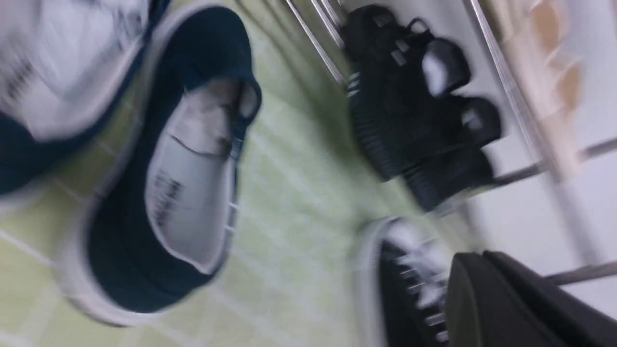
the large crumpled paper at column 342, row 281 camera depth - not in this picture
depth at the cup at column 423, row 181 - cup not found
